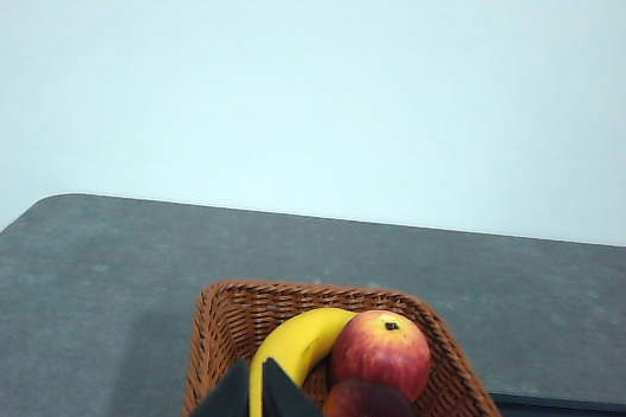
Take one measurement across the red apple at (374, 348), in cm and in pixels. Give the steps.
Real size ≈ 6.6 cm
Endpoints: (336, 340), (430, 362)
Size in the image = √((430 - 336)² + (362 - 340)²) = 97 px
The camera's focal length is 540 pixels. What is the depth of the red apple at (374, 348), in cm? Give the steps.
Distance from the camera = focal length × real size / size in the image = 540 × 6.6 / 97 = 36.7 cm
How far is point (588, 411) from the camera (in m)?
0.437
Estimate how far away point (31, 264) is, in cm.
56.3
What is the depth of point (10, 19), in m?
0.645
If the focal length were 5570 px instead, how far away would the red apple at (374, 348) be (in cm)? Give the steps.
Distance from the camera = focal length × real size / size in the image = 5570 × 6.6 / 97 = 379.0 cm
